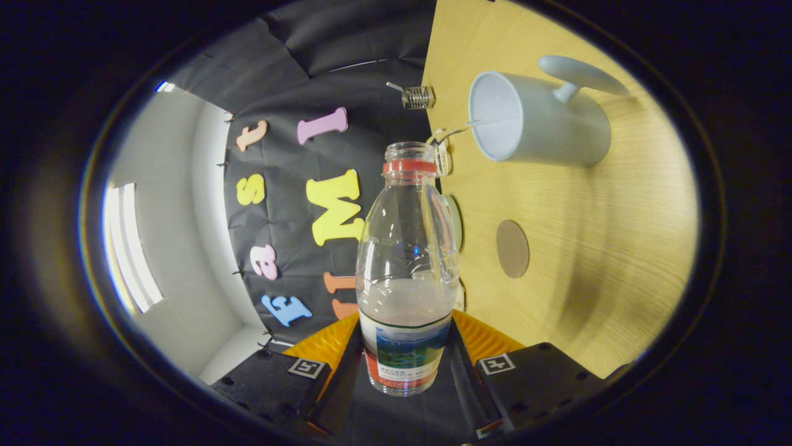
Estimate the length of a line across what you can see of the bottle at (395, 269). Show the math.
Physical size ≈ 5.3 cm
Opposite edges: (356, 269), (458, 269)
Apparent size = 458 - 356 = 102 px
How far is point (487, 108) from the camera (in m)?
0.109
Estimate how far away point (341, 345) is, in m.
0.089
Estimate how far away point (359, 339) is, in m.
0.109
